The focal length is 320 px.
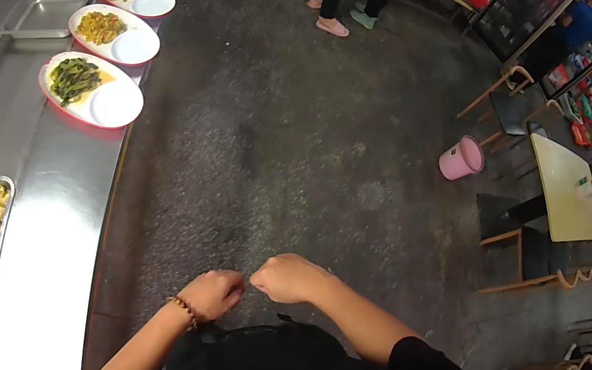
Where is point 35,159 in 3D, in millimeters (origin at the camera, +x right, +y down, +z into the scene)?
(-616, -62, 580)

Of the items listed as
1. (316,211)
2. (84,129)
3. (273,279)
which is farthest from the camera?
(316,211)

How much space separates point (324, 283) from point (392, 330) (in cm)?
13.2

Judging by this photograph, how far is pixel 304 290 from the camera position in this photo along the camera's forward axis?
18.68 inches

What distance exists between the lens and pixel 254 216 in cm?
154.0

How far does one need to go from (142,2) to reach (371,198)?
1479 mm

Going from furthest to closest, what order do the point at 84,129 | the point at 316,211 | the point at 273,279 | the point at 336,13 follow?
the point at 336,13, the point at 316,211, the point at 84,129, the point at 273,279

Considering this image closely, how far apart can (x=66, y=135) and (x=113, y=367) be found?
56.2 cm

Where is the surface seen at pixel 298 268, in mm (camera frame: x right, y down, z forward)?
(7, 130, 489)

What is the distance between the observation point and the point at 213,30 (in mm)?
1861

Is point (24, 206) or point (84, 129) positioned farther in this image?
point (84, 129)

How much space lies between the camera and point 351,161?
1.87 metres

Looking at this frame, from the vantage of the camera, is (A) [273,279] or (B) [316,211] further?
(B) [316,211]

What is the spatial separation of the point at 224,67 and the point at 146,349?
1689 mm

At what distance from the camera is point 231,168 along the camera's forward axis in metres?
1.58

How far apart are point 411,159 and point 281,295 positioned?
1769mm

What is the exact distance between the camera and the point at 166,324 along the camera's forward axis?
0.41 metres

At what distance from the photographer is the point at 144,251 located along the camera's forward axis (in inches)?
51.99

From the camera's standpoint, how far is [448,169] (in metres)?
1.94

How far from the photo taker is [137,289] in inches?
48.98

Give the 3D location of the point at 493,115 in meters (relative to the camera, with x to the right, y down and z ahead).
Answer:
(1.562, -0.504, 2.087)

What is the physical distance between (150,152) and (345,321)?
4.344 ft
